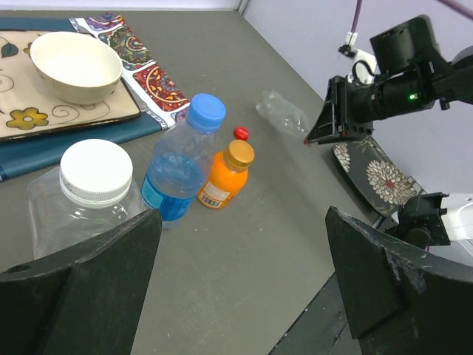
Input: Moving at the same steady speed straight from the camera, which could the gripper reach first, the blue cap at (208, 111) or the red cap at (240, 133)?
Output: The blue cap
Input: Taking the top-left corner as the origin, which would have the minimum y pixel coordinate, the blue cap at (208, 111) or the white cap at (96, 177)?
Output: The blue cap
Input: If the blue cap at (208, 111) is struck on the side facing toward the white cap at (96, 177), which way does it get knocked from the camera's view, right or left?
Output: Right
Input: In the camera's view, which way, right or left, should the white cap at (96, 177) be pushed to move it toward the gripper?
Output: Right
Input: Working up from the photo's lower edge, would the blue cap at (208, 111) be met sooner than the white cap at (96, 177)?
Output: No
